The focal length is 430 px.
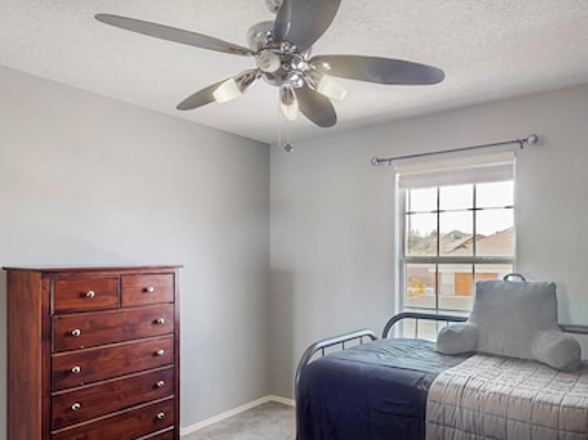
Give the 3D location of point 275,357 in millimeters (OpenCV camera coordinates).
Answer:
(-163, 1309, 3994)

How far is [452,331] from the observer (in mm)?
2457

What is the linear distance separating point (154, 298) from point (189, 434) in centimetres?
129

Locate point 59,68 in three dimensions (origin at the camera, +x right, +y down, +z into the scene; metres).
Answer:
(-1.30, -0.84, 2.62)

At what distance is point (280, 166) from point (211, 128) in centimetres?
74

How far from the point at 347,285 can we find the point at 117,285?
1795 millimetres

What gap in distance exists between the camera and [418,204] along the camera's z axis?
3.31m

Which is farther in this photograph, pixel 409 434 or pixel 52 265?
pixel 52 265

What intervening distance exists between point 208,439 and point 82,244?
1.65 metres

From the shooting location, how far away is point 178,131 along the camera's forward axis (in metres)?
3.46

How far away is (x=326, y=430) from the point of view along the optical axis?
2298 mm

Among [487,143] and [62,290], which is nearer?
[62,290]

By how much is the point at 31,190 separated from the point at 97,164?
44cm

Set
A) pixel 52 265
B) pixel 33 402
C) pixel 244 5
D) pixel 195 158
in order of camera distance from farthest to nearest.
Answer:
1. pixel 195 158
2. pixel 52 265
3. pixel 33 402
4. pixel 244 5

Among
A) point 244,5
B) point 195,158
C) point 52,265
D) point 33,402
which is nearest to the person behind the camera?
point 244,5

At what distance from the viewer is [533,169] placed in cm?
271

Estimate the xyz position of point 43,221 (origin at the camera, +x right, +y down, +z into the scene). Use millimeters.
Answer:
(-1480, 22, 2721)

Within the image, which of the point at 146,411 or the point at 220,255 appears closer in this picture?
the point at 146,411

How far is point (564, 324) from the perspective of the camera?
8.13 feet

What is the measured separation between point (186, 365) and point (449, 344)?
2.00 metres

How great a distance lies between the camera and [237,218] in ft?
12.6

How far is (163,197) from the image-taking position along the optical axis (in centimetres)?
333

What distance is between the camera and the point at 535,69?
240cm
